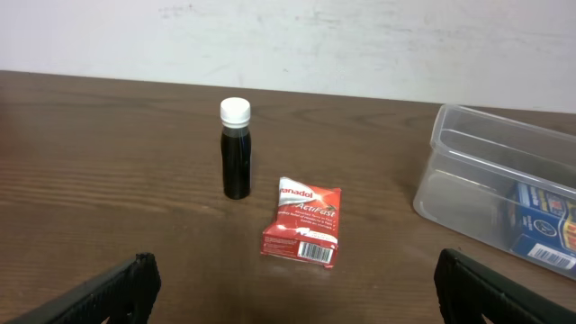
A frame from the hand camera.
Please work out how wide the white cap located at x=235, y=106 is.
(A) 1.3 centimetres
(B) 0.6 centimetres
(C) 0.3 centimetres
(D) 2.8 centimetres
D
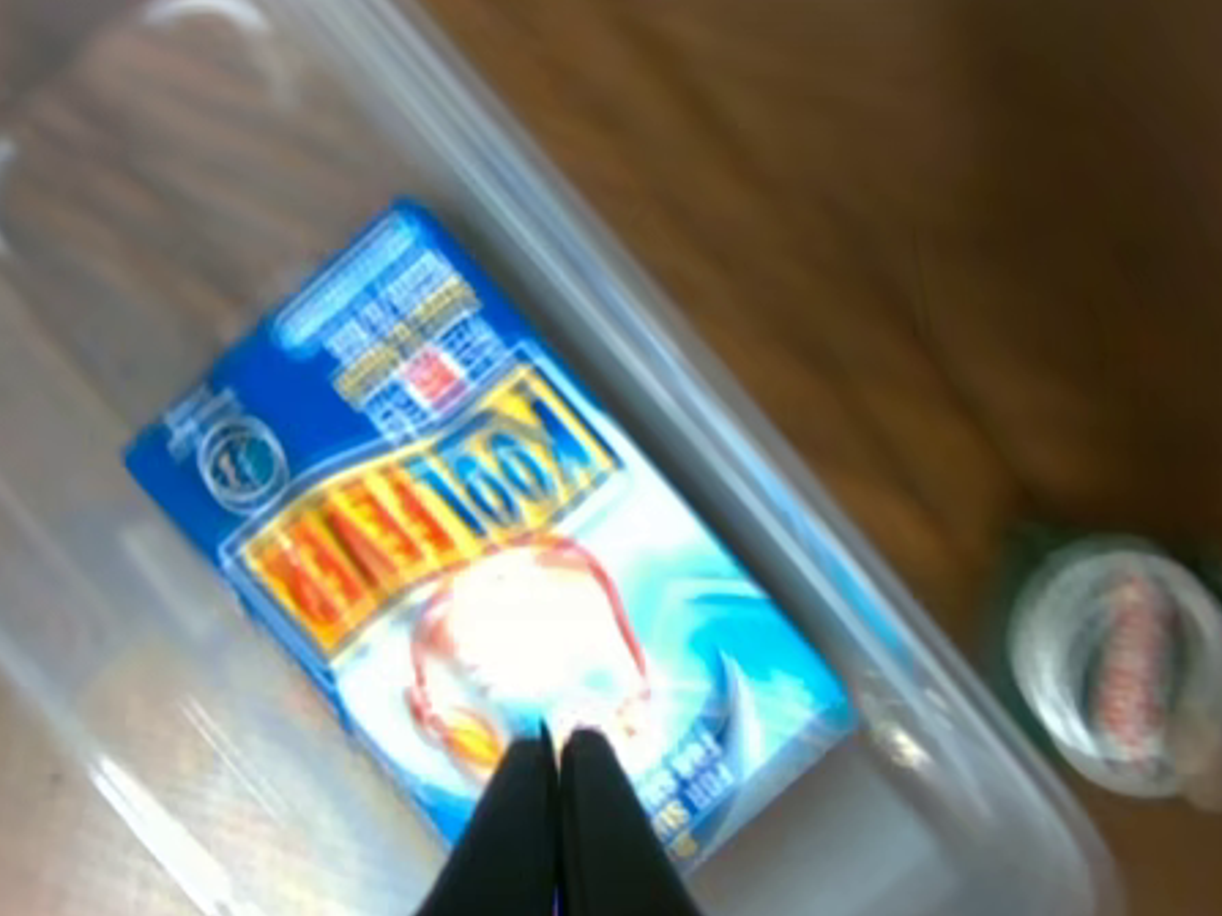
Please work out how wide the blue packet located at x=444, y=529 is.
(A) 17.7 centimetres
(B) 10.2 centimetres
B
